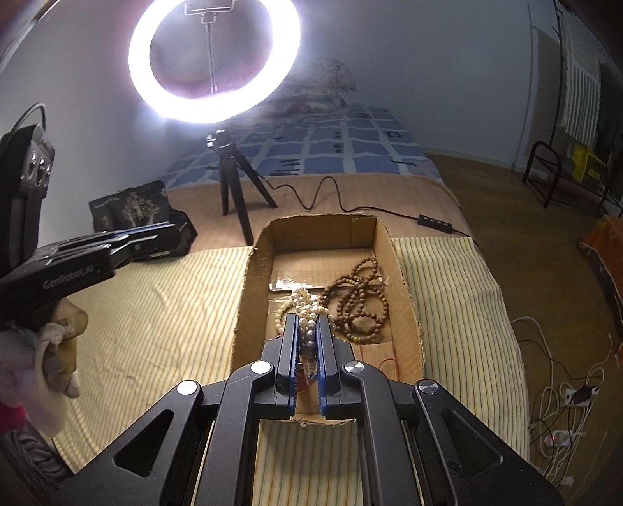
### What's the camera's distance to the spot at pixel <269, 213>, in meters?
I'd estimate 0.477 m.

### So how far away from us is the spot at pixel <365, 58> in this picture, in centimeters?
It's 105.0 cm away.

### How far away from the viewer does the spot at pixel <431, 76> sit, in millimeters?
Approximately 1039 mm.

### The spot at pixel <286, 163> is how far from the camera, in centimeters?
66.7 cm.

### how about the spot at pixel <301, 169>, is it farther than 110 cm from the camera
No

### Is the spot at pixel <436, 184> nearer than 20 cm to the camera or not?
No

